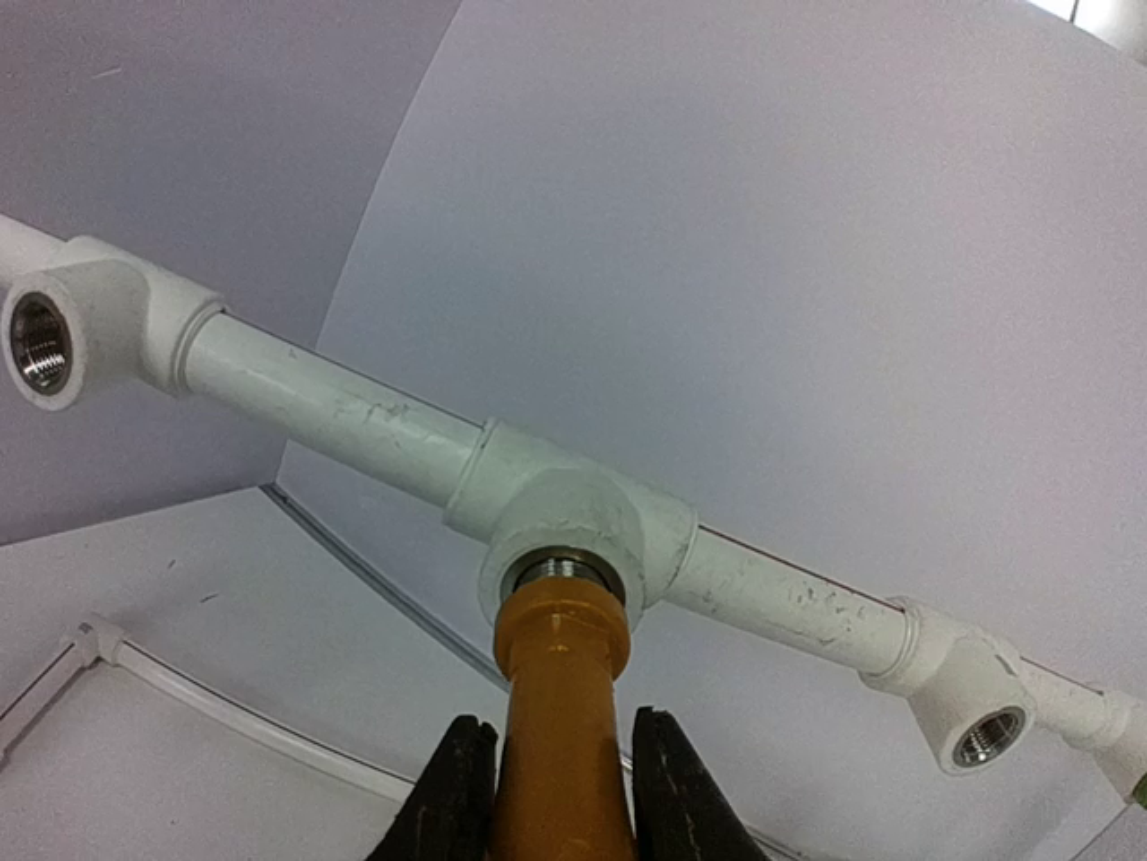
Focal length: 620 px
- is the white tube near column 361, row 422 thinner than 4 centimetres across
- yes
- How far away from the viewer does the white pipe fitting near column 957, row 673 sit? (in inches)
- Around 6.2 inches.
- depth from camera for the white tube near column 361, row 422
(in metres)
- It's about 0.157 metres away.
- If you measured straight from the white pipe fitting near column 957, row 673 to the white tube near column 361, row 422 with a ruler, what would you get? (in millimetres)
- About 194 millimetres.
